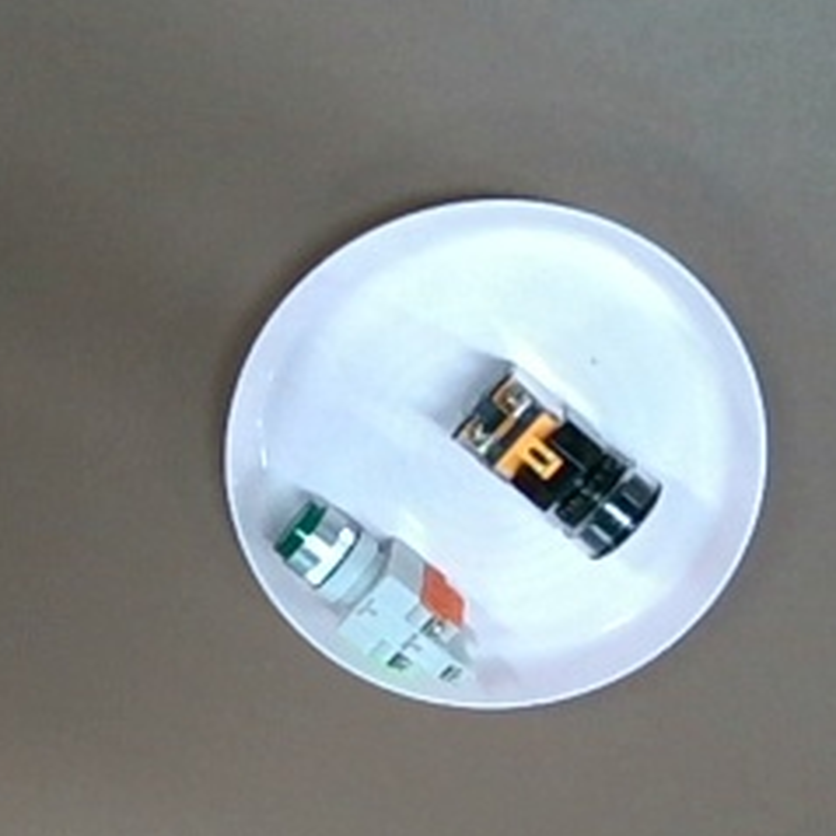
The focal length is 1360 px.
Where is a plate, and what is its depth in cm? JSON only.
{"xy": [358, 383], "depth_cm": 47.8}
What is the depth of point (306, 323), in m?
0.470
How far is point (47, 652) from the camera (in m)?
0.536
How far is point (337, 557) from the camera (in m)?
0.478
